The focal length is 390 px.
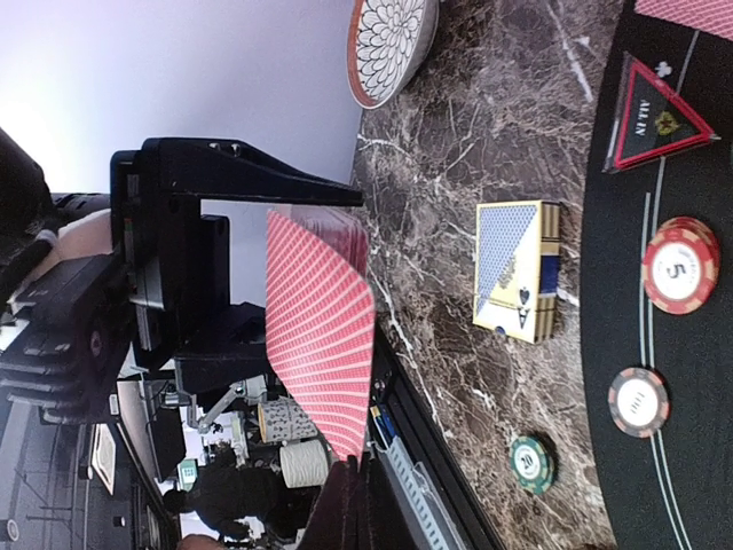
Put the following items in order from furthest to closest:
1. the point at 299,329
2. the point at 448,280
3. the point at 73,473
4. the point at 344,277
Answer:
the point at 73,473, the point at 448,280, the point at 299,329, the point at 344,277

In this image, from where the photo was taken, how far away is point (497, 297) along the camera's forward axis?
0.261 meters

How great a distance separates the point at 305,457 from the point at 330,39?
2.479 ft

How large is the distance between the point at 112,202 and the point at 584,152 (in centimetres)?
25.1

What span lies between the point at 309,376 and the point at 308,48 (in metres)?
0.514

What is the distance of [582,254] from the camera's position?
20.9cm

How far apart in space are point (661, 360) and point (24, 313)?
0.846ft

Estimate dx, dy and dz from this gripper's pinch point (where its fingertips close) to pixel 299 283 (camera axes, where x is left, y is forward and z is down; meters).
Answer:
(0.019, 0.037, -0.049)

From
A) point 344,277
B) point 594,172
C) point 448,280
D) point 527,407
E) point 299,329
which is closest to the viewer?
point 344,277

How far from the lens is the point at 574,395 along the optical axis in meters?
0.216

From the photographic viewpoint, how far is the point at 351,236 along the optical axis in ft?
0.369

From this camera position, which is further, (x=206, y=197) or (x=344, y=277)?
(x=206, y=197)

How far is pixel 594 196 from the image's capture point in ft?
0.646

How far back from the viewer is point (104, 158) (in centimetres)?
48.6

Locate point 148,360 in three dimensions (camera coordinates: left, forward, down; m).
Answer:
(0.096, 0.162, 0.039)

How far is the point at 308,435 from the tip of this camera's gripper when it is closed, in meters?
0.739

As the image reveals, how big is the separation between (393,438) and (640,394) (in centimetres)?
35.9

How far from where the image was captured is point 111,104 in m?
0.447

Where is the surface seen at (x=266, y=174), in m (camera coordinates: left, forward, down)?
(0.033, 0.140, -0.037)

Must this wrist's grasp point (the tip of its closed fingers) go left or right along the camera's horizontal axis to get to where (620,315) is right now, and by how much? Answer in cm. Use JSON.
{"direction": "right", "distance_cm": 14.7}

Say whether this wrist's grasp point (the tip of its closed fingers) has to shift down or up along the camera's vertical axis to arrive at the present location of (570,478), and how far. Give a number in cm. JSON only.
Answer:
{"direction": "down", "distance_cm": 8.4}

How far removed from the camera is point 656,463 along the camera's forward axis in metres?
0.152

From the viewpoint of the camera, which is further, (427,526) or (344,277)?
(427,526)

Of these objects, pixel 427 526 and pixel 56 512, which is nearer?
pixel 427 526

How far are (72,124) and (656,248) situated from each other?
660 millimetres

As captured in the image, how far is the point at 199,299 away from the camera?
183 mm

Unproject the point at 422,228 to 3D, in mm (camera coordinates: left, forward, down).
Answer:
(-67, 392, -48)
